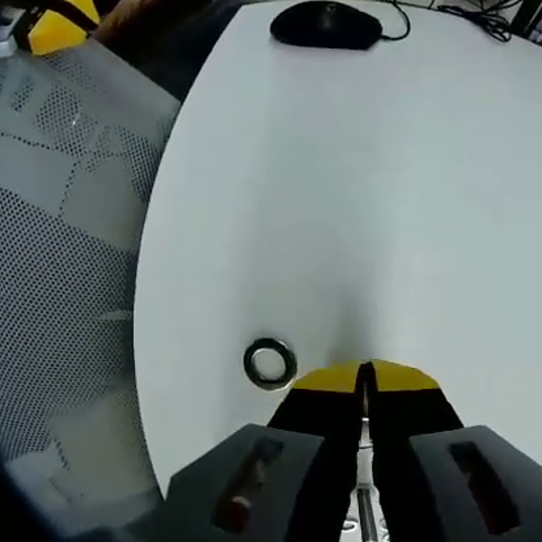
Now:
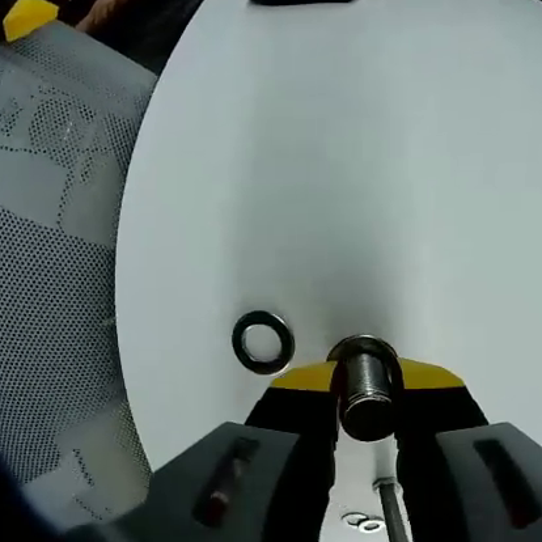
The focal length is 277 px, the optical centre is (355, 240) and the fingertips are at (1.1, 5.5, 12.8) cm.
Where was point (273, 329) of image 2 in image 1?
[279, 353]
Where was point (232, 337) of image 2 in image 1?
[243, 357]
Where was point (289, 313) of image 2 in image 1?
[292, 338]
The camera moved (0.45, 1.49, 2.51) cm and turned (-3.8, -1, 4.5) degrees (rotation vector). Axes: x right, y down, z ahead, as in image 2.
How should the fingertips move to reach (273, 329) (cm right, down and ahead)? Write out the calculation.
In image 1: (279, 353)
Lens distortion: too large to triangulate
Depth by eye ≈ 13.7 cm
Right of the camera ≈ -4.3 cm
Down from the camera ≈ 4.8 cm
Offset = (right, down, depth) - fingertips = (-4.3, 4.8, 13.7) - (1.1, 5.5, 12.8) = (-5.4, -0.7, 0.9) cm
Between the fingers? no
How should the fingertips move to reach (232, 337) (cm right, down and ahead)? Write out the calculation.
In image 1: (243, 357)
Lens distortion: large, but it has little effect on this depth
Corrected for the turn = (243, 357) rotated by (3.8, 1, -4.5) degrees = (260, 343)
Parallax in x = 260 - 232 = 28 px
Pixels from centre = 260 - 355 = -95 px
Depth = (focal length × move right - pixels from centre × move ahead) / parallax = (277 × 0.45 - (-95) × 2.51) / 28 = (124.65 - (-238.45)) / 28 = 363.1 / 28 = 13.0 cm
Right of the camera ≈ -6.5 cm
Down from the camera ≈ 5.1 cm
Offset = (right, down, depth) - fingertips = (-6.5, 5.1, 13.0) - (1.1, 5.5, 12.8) = (-7.6, -0.4, 0.2) cm
Between the fingers? no
